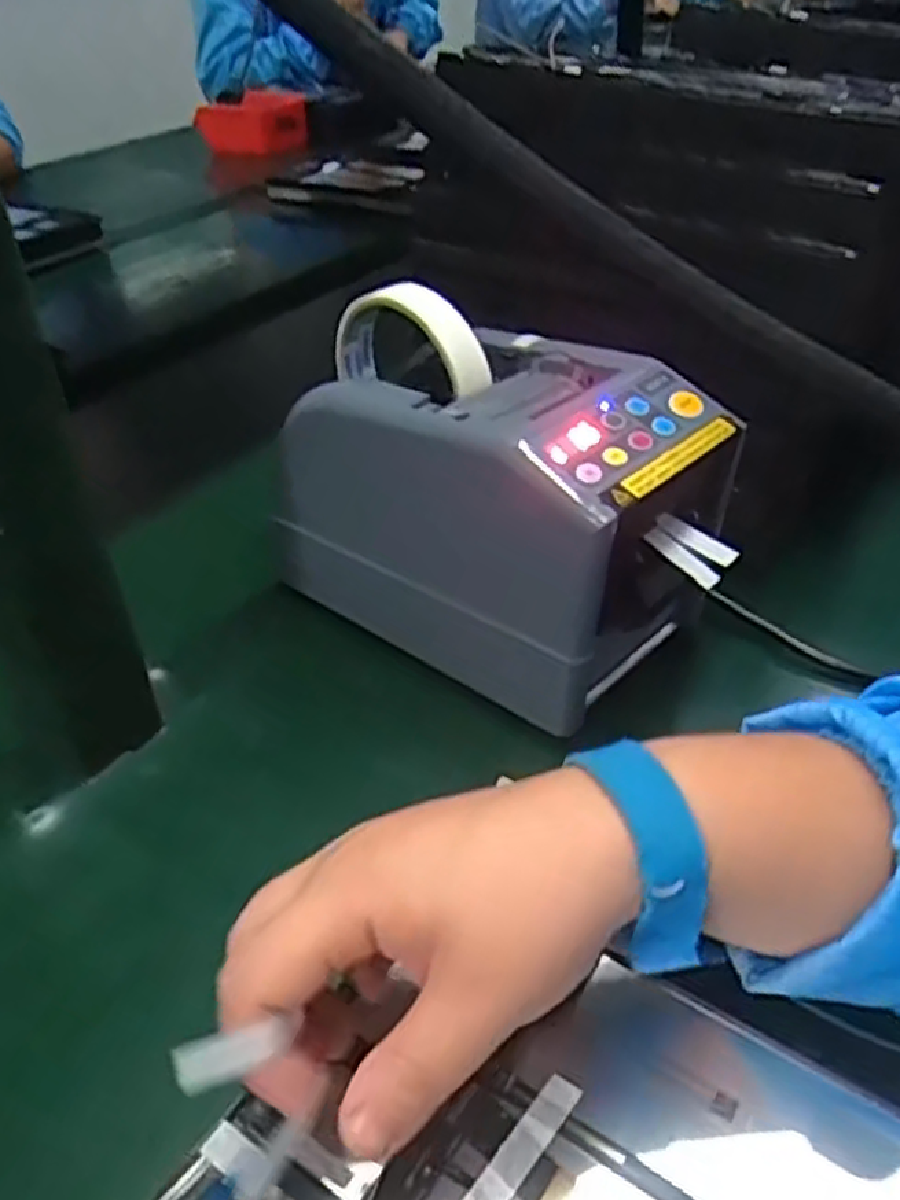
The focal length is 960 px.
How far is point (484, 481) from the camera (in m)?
0.386
